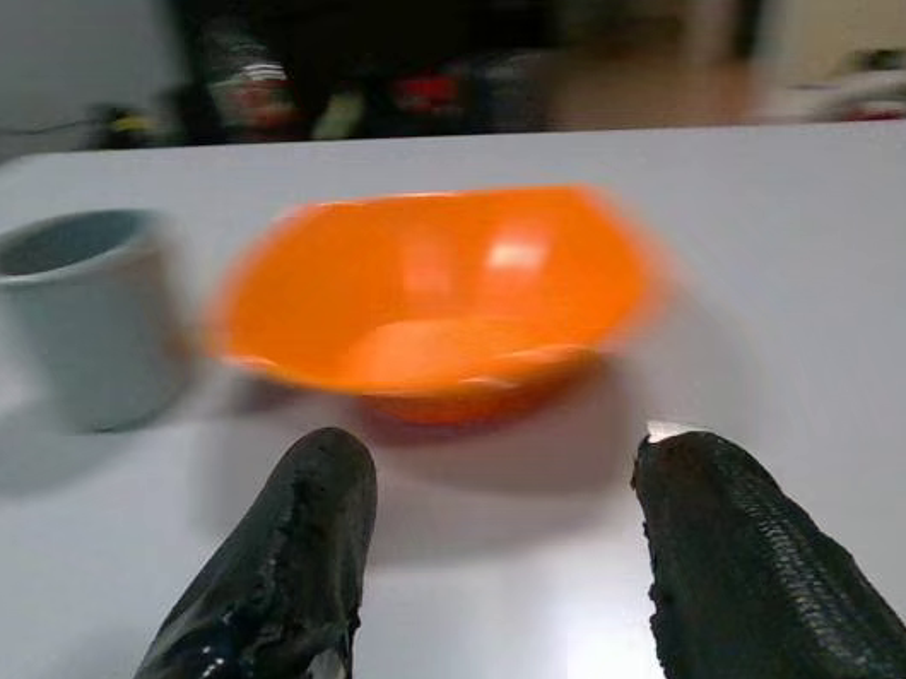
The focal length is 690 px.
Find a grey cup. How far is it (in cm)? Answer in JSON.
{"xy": [81, 307], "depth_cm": 29.5}
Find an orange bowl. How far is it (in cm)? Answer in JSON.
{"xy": [433, 300], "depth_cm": 38.5}
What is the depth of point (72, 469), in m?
0.32
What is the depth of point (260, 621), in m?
0.06
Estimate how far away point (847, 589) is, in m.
0.06
